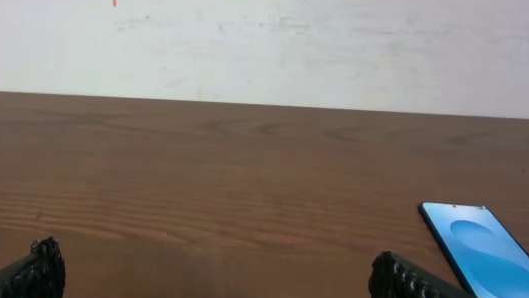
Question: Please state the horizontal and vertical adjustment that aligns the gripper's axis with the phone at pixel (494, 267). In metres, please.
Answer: 0.249 metres right / 0.147 metres down

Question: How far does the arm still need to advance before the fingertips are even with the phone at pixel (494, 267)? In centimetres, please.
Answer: About 14.8 centimetres

